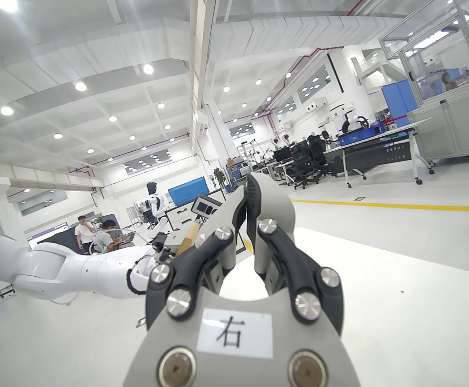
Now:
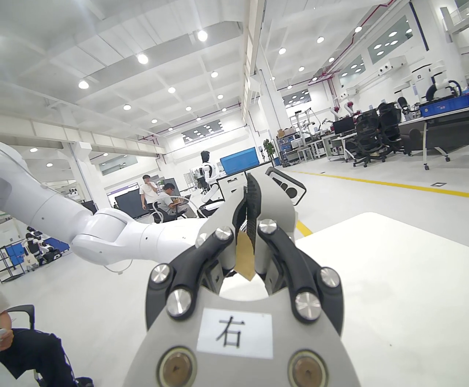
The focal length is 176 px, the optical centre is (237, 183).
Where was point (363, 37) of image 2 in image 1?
[293, 82]
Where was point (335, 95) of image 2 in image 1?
[274, 128]
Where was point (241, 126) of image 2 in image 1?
[190, 155]
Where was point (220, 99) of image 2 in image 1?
[167, 129]
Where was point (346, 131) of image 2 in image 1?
[285, 159]
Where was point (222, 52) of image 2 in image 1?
[171, 87]
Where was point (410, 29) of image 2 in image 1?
[328, 76]
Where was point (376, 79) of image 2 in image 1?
[305, 115]
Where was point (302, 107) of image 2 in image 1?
[247, 138]
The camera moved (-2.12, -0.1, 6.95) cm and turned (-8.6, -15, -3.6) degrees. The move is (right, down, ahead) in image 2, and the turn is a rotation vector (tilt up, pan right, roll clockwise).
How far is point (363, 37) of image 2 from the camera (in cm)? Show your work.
Match in image 1: (293, 82)
Lens distortion: too large to triangulate
Depth ≈ 500.4 cm
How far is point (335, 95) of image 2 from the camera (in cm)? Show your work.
Match in image 1: (274, 128)
Lens distortion: small
Corrected for the turn = (274, 128) rotated by (8.6, 15, 3.6) degrees = (336, 94)
Shift in x = 336 - 335 = 1 px, too small to triangulate
Depth ≈ 632.3 cm
